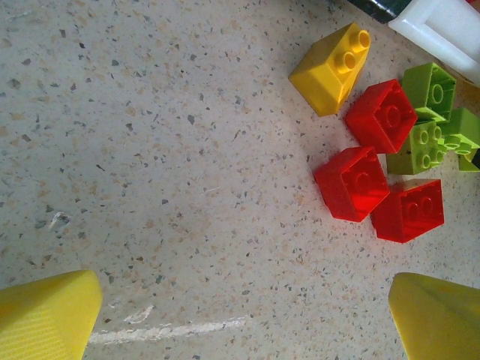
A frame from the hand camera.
The yellow lego at <325, 75> and the red lego at <350, 180> are 5.7 centimeters apart.
The width of the red lego at <350, 180> is 3.7 centimeters.
From the lens, the yellow lego at <325, 75> is about 14.4 centimeters away.
